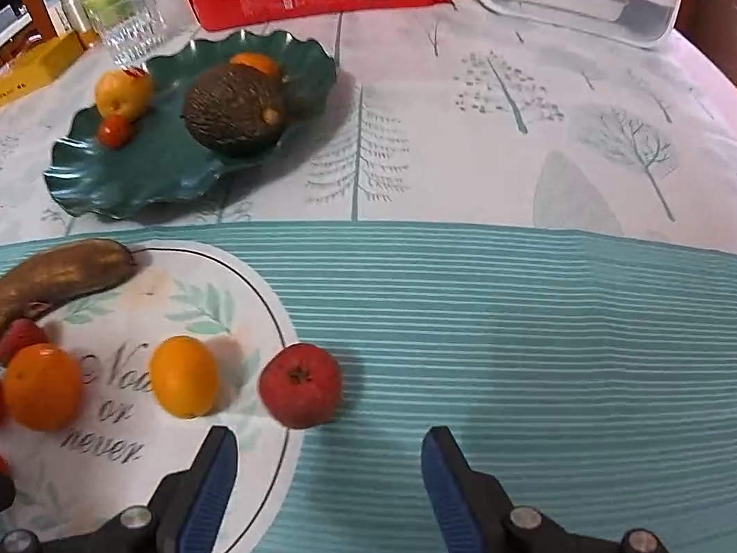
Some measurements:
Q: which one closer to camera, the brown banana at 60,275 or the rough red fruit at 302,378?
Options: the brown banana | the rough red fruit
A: the rough red fruit
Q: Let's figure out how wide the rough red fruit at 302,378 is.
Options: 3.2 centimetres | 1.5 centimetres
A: 3.2 centimetres
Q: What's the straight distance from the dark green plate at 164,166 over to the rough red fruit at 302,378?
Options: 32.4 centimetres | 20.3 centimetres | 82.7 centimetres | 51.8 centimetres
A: 20.3 centimetres
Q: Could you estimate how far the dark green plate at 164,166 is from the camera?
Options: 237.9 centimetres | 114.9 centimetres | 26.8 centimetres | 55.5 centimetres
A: 26.8 centimetres
